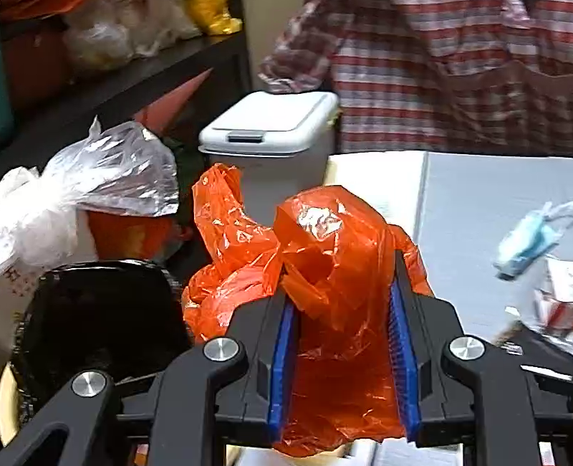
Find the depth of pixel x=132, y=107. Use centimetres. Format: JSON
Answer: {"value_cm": 57.0}
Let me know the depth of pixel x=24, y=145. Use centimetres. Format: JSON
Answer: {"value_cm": 42.9}
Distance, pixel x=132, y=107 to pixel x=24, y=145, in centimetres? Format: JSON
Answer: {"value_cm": 18.2}
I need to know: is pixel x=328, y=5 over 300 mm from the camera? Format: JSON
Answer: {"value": true}
